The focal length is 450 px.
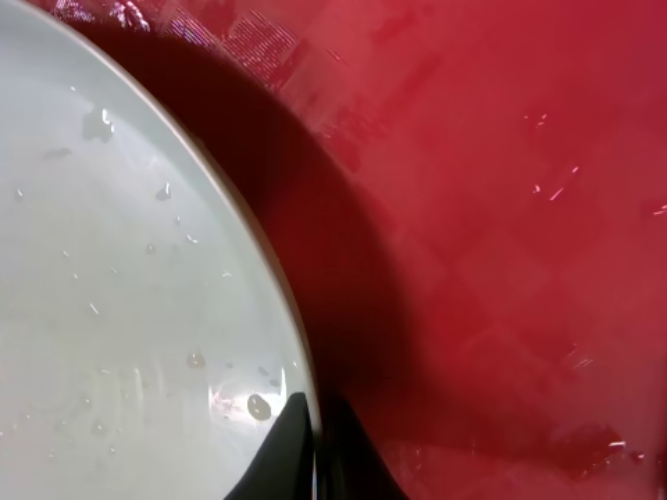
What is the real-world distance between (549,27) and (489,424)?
0.07 meters

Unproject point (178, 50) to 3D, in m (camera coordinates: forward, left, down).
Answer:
(0.090, 0.031, -0.040)

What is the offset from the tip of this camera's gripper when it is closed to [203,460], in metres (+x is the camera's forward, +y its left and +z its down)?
(0.014, 0.028, 0.017)

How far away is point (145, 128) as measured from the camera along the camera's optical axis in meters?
0.09

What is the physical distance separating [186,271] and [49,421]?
69 mm

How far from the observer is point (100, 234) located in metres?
0.10

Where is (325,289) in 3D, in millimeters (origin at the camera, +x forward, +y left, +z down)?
(92, 2, 8)

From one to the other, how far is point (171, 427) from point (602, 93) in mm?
113

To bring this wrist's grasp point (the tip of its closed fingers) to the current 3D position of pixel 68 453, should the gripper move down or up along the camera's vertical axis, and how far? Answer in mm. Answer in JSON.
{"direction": "down", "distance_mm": 23}

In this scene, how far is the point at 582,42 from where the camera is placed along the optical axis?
0.230ft

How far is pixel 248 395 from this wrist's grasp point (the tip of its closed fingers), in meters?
0.02

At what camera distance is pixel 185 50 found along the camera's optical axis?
0.09 meters

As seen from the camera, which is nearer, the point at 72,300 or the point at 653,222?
the point at 653,222

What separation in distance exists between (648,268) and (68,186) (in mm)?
117

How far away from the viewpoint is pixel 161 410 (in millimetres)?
109

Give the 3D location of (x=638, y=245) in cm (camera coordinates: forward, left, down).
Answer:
(7.4, -5.0, -0.1)

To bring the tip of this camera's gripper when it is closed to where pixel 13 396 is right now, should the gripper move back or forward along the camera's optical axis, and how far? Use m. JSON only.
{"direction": "forward", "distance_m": 0.030}

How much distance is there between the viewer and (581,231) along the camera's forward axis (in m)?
0.08

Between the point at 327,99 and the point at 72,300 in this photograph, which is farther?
the point at 72,300

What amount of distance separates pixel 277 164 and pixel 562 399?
0.07 metres

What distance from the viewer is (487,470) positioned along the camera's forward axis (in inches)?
3.61

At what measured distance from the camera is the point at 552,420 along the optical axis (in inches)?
3.36

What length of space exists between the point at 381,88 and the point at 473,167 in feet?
0.07

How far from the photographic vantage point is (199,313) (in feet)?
0.33
